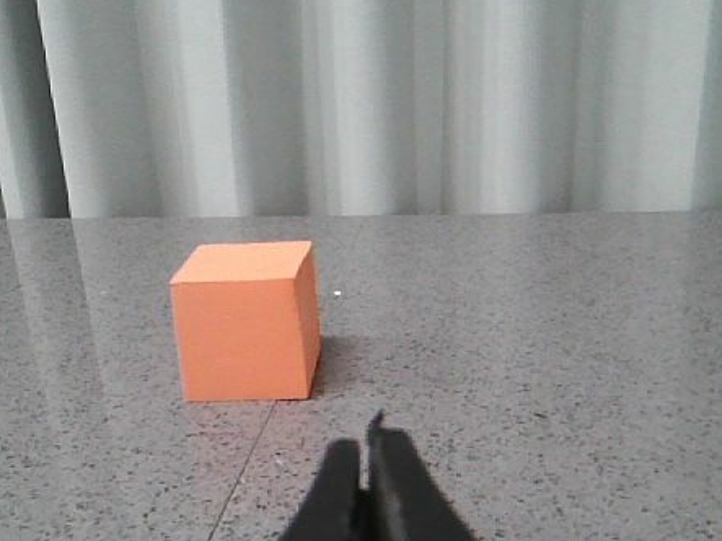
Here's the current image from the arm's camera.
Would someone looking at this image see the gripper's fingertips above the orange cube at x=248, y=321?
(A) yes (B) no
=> B
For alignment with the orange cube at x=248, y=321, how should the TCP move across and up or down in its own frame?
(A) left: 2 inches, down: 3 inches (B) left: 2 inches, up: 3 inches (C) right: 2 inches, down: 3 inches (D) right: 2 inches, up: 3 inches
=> A
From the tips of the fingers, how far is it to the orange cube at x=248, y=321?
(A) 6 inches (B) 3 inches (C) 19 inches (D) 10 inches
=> D
